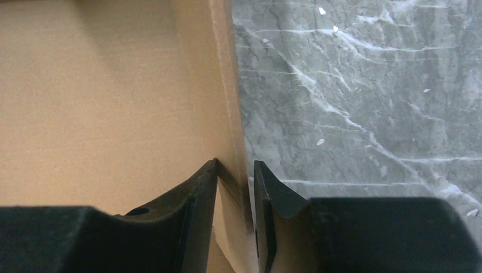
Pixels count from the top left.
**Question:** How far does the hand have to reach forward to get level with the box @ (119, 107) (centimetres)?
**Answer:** 4.1

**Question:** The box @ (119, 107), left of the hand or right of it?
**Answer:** left

